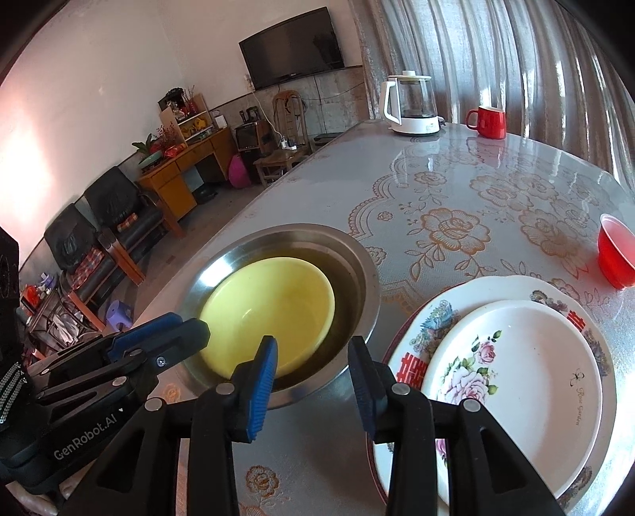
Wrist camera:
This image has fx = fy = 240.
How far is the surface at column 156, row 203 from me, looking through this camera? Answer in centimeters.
Around 202.4 cm.
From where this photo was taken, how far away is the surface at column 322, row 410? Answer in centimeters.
It's about 16.0 cm away.
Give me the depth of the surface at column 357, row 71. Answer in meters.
The surface at column 357, row 71 sits about 1.355 m away.
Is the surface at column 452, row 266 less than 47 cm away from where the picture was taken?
Yes.
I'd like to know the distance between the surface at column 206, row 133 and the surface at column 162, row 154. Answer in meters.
Roughly 0.610 m.
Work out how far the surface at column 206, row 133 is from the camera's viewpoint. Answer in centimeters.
Roughly 232.3 cm.
